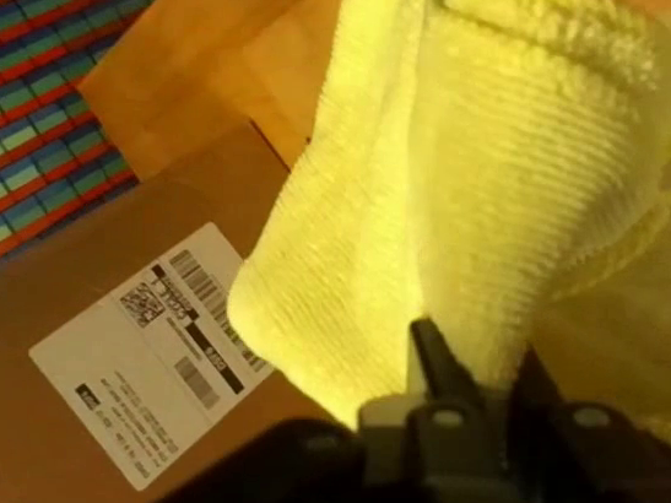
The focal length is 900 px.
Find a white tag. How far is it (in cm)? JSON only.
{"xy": [151, 367], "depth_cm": 53.6}
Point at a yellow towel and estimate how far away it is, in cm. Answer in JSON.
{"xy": [512, 103], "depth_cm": 15.0}
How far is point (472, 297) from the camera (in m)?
0.152
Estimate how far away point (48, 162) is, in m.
0.992
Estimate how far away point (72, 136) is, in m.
1.015
